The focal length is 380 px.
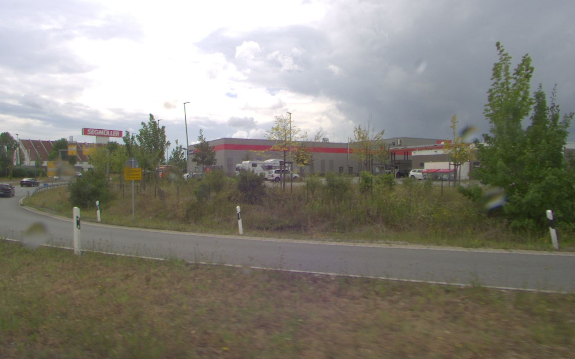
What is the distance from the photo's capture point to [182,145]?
56603 millimetres

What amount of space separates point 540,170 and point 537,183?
51cm

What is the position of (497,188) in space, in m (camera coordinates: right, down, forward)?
(7.96, 0.33, 15.12)

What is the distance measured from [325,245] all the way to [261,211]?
777 cm

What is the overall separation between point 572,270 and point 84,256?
31.7 ft

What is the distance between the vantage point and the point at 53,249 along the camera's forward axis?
27.3 feet

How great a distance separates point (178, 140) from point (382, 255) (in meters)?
50.9

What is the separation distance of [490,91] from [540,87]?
74.6 inches

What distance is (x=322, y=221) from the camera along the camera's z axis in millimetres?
16480

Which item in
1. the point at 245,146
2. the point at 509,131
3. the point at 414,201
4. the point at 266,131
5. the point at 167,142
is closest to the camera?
the point at 509,131

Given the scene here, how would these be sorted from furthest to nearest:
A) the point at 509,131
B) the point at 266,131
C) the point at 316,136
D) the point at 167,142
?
the point at 167,142, the point at 316,136, the point at 266,131, the point at 509,131

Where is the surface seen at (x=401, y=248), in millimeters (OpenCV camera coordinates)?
(3134, 1838, 10770)

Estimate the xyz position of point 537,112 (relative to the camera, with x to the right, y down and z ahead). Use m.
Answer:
(9.00, -2.35, 14.46)

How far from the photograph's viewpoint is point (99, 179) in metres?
30.0

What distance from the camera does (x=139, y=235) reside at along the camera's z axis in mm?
12652

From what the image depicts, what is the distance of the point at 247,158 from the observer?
60865 mm

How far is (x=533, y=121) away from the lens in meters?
14.5

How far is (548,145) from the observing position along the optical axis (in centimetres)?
1391

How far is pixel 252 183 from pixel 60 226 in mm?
9174

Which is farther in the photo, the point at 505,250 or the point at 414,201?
the point at 414,201

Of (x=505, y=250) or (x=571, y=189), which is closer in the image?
(x=505, y=250)

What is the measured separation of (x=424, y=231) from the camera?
48.4 feet

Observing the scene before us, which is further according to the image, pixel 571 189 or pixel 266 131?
pixel 266 131
